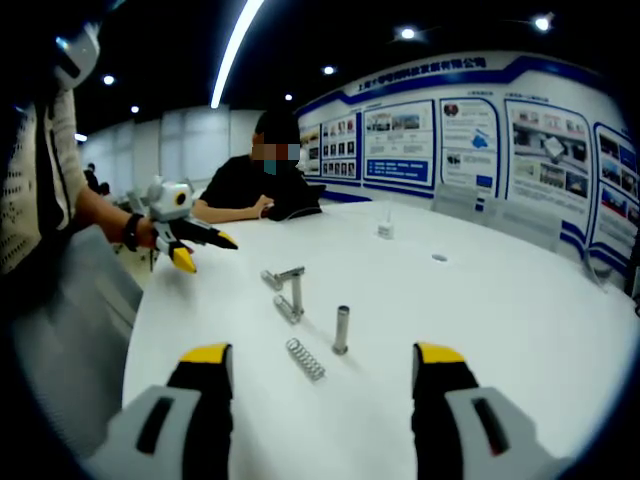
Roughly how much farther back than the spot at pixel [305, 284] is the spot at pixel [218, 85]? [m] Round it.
2.0

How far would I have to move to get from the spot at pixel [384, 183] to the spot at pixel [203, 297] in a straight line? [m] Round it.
2.7

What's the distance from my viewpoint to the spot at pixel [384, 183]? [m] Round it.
2.6

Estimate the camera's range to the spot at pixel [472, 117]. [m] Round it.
1.3

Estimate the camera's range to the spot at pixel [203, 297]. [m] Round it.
0.3

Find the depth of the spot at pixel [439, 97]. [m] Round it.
1.5

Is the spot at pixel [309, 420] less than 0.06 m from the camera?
no

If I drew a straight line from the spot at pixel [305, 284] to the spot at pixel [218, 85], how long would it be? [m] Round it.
3.7

